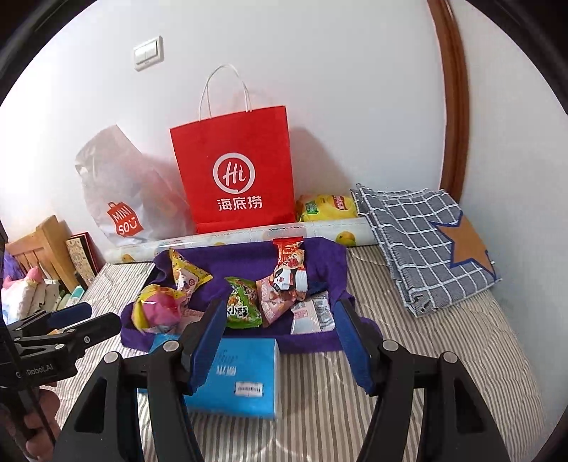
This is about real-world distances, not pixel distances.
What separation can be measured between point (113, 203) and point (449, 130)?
874mm

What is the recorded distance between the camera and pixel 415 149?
46.7cm

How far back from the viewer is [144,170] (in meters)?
0.39

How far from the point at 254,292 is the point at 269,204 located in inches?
7.74

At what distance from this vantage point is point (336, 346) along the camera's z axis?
249 millimetres

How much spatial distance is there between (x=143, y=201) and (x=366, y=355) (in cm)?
47.1

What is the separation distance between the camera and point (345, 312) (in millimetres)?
98

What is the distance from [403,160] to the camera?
0.49m

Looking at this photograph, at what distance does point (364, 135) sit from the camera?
461 millimetres

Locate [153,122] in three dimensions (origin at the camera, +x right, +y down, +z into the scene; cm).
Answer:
(-33.0, -32.3, 42.9)

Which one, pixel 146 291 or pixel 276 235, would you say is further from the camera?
pixel 276 235

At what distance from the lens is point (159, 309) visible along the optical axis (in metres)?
0.23

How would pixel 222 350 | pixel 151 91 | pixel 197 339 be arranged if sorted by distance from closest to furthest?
pixel 197 339
pixel 222 350
pixel 151 91

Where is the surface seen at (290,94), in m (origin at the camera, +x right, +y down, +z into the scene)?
(0.023, -0.348, 0.411)

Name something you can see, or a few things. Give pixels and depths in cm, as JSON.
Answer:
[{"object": "yellow chip bag", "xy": [327, 208], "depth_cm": 47.7}]

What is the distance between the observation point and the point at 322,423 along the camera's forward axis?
178 mm

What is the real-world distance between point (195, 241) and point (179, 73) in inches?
16.62

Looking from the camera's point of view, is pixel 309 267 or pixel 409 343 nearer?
pixel 409 343
